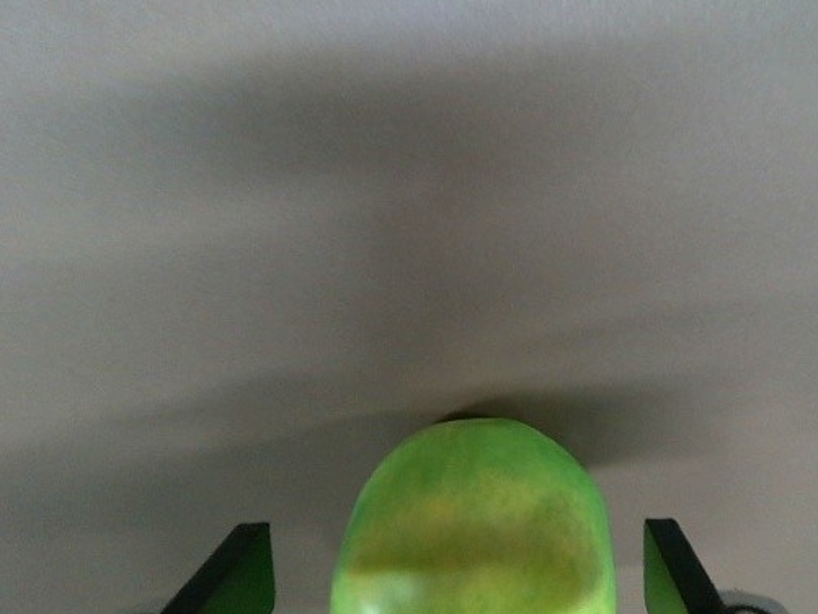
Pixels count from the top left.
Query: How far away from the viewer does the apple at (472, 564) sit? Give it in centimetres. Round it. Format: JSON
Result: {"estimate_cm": 15}
